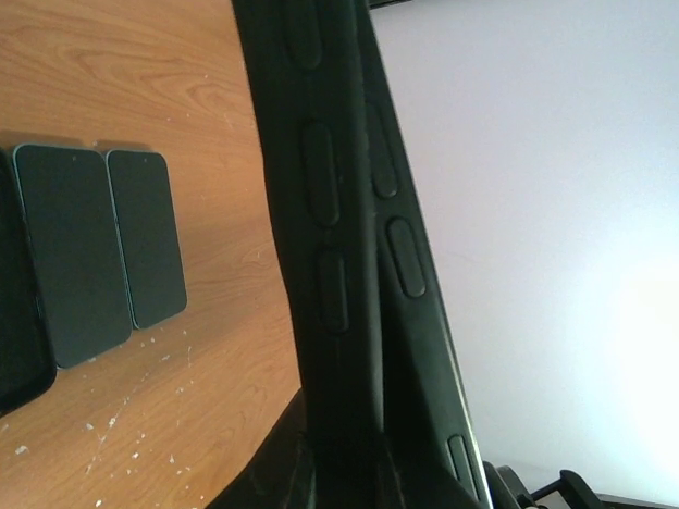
For this image, is the camera closer to the spot at pixel (x=56, y=487) or not, when compared with the spot at pixel (x=626, y=386)? (yes/no) -> yes
Range to the spot at pixel (x=71, y=210) in inches? Round it. Just the number. -> 11
How far from the camera would you say the spot at pixel (x=471, y=166) is in inches? Round it. Just the number. -> 30
Depth estimate for the spot at pixel (x=514, y=98), please. Answer in inches. Round it. Just the number. -> 29
In terms of distance to the camera, which is greater: the spot at pixel (x=116, y=181) or the spot at pixel (x=252, y=336)? -> spot at pixel (x=252, y=336)
